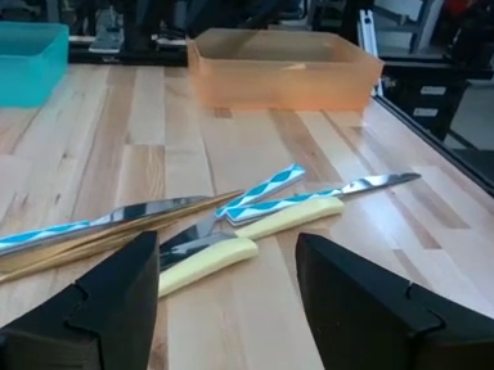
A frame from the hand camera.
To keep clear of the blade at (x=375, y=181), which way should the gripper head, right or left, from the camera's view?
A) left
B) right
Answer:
A) left
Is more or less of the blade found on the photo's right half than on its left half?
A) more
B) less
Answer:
A) more
